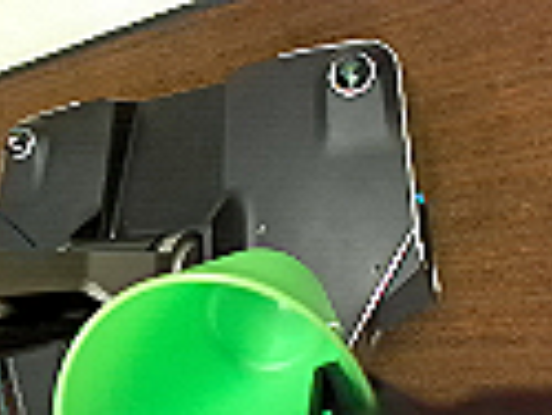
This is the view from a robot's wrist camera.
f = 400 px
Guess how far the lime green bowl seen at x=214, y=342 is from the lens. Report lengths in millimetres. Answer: about 183 millimeters
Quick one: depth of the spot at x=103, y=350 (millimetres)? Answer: about 135 millimeters
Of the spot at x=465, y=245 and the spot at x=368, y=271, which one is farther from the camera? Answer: the spot at x=465, y=245
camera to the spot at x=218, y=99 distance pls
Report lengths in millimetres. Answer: about 595 millimeters
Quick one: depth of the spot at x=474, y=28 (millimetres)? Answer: about 602 millimeters
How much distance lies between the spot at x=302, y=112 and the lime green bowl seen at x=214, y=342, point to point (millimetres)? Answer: about 364 millimeters
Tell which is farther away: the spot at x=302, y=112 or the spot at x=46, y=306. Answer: the spot at x=302, y=112
